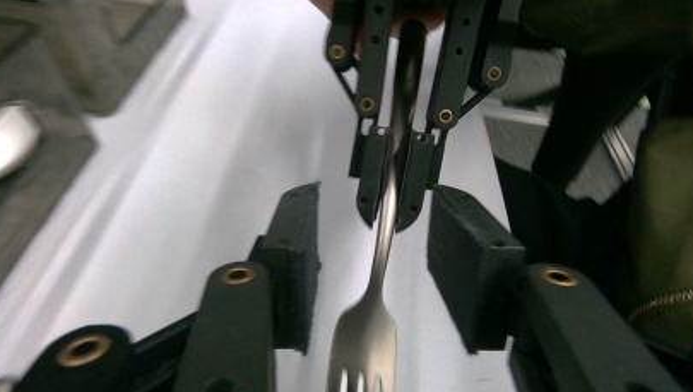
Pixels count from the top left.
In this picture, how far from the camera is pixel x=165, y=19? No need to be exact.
0.29 metres
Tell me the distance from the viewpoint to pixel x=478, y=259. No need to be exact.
0.07 metres
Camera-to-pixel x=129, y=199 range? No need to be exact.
0.21 metres
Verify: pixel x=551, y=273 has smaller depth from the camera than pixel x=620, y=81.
yes
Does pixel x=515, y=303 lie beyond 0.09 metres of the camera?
no
